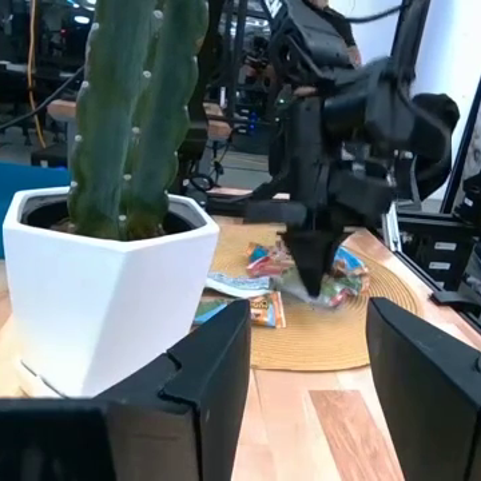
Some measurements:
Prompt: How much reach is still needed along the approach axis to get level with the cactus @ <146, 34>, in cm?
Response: 17.1

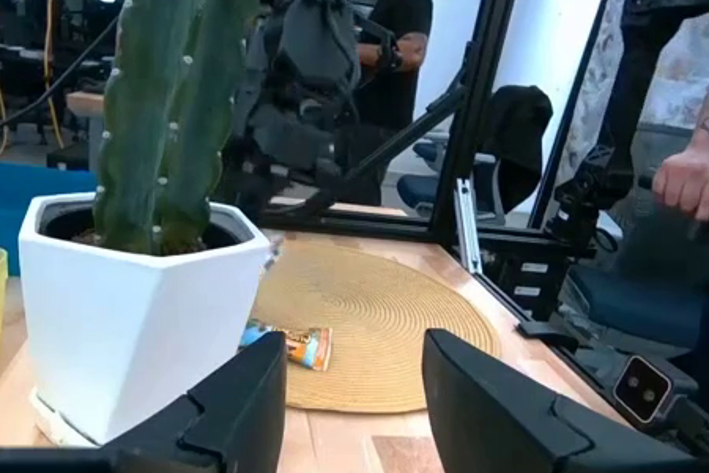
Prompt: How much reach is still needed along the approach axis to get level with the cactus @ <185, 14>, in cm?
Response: 17.2

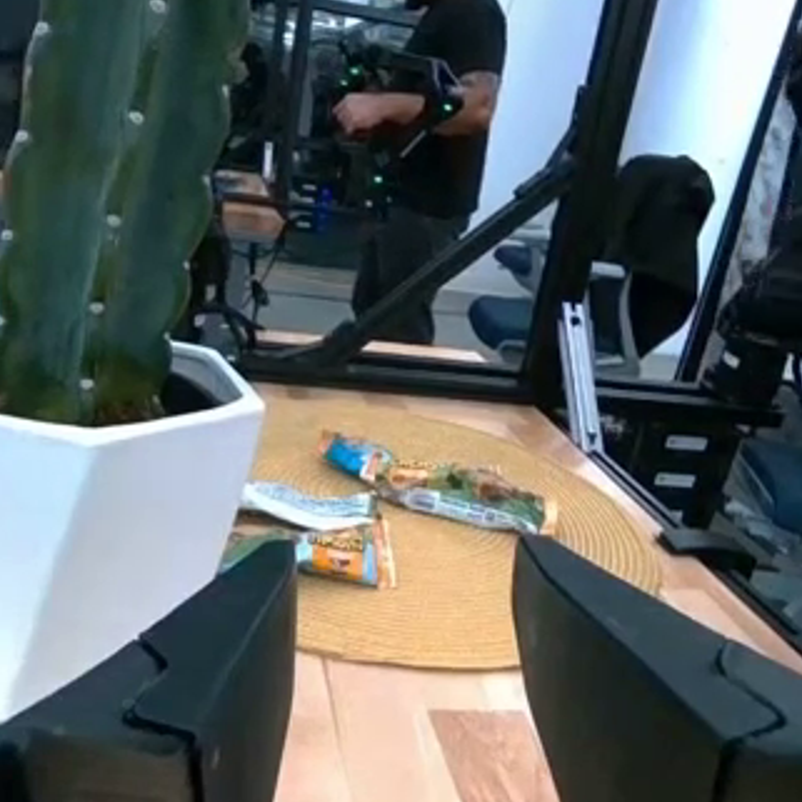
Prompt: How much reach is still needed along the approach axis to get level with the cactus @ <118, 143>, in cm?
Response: 17.6

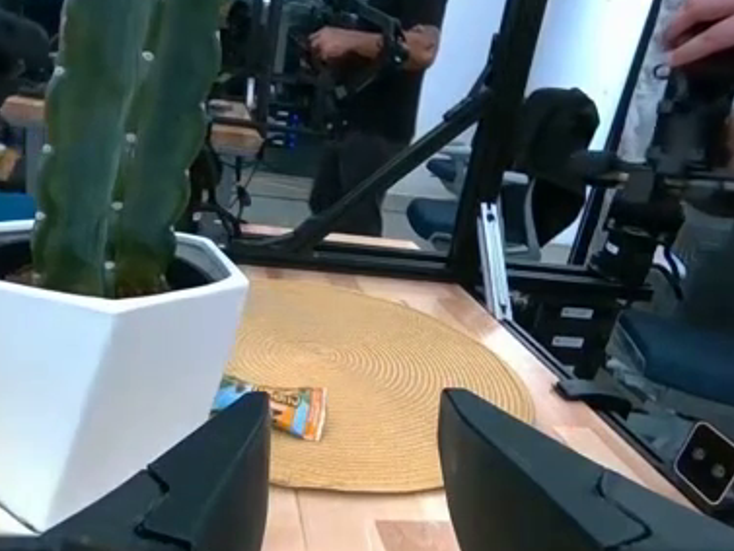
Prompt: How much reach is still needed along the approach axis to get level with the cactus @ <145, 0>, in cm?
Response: 17.2

